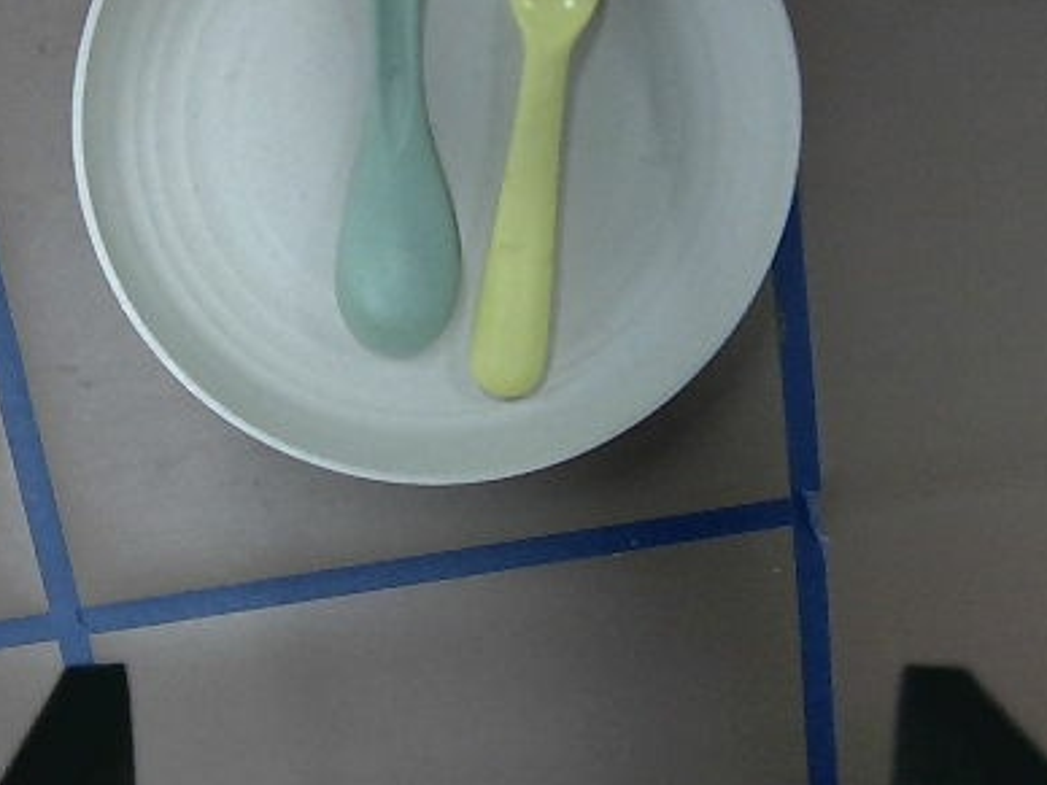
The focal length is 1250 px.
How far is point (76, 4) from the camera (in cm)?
35.3
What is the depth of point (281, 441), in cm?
35.8
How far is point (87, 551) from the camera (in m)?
0.391
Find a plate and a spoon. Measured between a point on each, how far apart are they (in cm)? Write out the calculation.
Plate: pixel (228, 41), depth ≈ 35.5 cm
Spoon: pixel (395, 279), depth ≈ 37.5 cm
Difference across the image ≈ 8.2 cm
Depth difference = 37.5 - 35.5 = 2.0 cm
Straight-line distance = √(difference across the image² + depth difference²) = √(8.2² + 2.0²) = 8.4 cm
